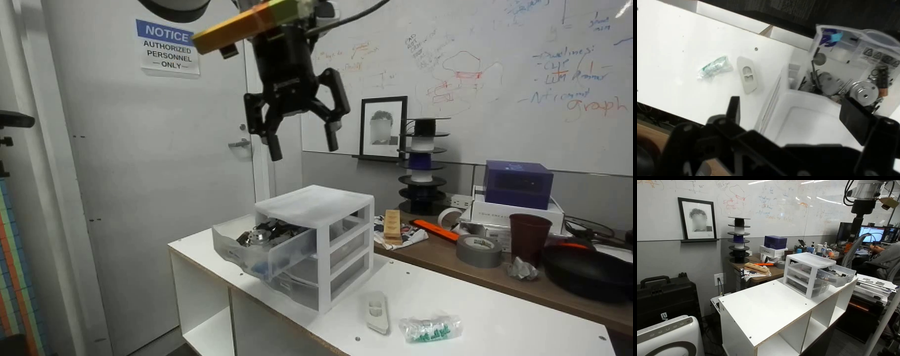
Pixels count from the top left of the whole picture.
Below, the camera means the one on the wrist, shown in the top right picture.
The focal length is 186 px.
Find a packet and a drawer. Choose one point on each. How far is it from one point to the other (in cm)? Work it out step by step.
Packet: pixel (715, 66), depth ≈ 45.0 cm
Drawer: pixel (838, 68), depth ≈ 30.3 cm
Difference in the image plane ≈ 23.3 cm
Depth difference = 45.0 − 30.3 = 14.7 cm
Distance = √(difference in the image plane² + depth difference²) = √(23.3² + 14.7²) = 27.5 cm
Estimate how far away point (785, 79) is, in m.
0.33
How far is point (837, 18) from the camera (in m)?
1.07
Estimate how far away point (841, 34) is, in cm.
27.4
